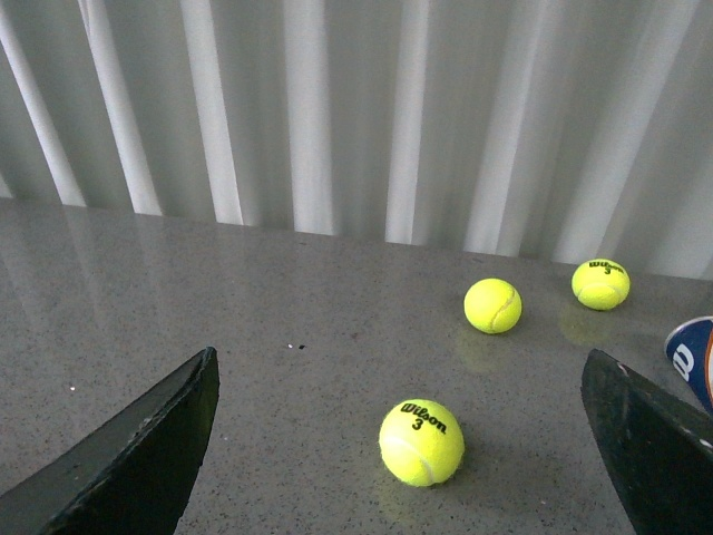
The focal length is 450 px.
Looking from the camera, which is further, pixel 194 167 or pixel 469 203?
pixel 194 167

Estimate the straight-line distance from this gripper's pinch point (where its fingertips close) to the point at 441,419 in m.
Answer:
0.275

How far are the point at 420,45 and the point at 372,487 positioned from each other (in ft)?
1.721

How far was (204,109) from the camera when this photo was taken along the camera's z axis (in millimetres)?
681

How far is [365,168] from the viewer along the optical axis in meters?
0.685

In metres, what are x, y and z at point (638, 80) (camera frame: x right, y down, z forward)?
(0.357, -0.244, 0.556)

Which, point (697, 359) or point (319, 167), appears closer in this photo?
point (697, 359)

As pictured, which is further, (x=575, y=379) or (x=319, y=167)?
(x=319, y=167)

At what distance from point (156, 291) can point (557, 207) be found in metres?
0.588

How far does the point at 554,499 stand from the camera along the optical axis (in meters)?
0.357

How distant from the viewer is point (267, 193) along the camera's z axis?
2.459 feet

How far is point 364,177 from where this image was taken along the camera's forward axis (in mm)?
693

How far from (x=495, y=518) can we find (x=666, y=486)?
1.026 ft

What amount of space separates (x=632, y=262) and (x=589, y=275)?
0.509ft

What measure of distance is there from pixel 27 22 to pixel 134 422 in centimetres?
84.8

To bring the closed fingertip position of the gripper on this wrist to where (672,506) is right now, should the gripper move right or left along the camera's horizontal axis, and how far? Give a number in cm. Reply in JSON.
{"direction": "right", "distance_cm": 4.5}

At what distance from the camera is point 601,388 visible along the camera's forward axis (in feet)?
0.304

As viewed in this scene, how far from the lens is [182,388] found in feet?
0.270

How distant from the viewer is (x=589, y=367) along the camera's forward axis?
98 millimetres

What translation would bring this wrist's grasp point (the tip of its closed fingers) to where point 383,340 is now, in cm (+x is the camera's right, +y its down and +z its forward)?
(2.3, 5.7, 42.2)

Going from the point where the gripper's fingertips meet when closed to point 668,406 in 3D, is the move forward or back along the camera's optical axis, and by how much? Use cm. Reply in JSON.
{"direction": "back", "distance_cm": 2.3}

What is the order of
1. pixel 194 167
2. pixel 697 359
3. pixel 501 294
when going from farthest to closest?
pixel 194 167, pixel 501 294, pixel 697 359

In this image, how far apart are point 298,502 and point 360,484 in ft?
0.171

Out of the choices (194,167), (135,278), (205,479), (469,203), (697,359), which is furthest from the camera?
(194,167)

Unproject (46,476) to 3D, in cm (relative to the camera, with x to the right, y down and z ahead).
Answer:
(-4.4, 2.9, 6.3)

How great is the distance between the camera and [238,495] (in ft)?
1.153

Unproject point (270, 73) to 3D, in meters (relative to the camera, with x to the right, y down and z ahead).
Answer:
(-0.125, -0.291, 0.641)
